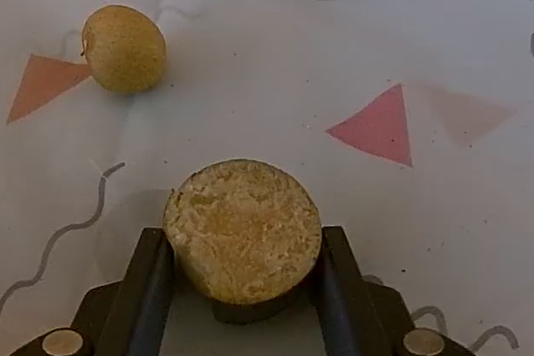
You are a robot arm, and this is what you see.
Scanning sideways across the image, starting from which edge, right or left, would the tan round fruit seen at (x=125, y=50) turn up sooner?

Left

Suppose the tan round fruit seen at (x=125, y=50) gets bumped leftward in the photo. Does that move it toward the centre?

No

